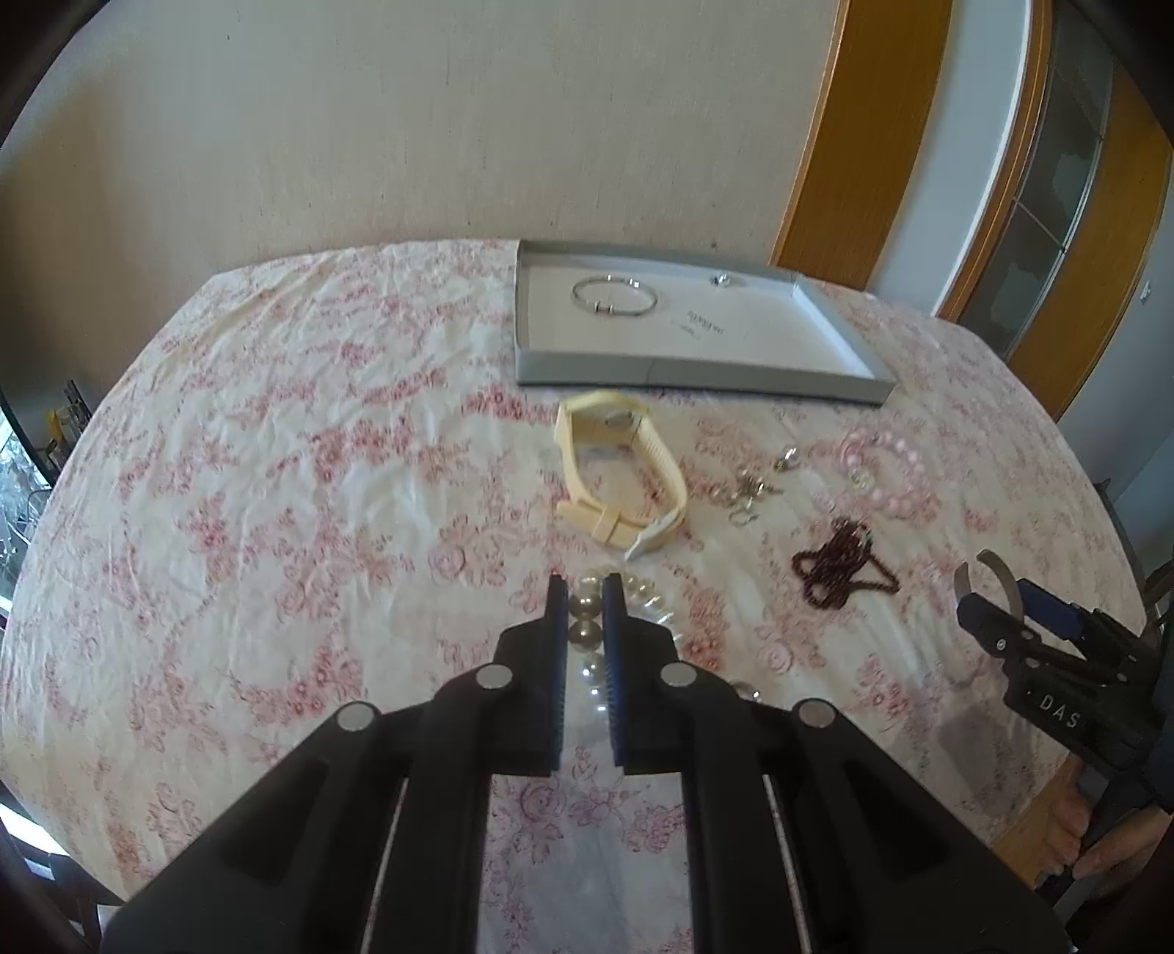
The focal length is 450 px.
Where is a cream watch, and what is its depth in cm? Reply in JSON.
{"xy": [613, 419], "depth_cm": 22.2}
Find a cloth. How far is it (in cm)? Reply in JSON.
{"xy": [303, 511], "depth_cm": 19.7}
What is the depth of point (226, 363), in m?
0.265
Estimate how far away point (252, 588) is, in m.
0.165
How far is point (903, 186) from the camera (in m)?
0.384
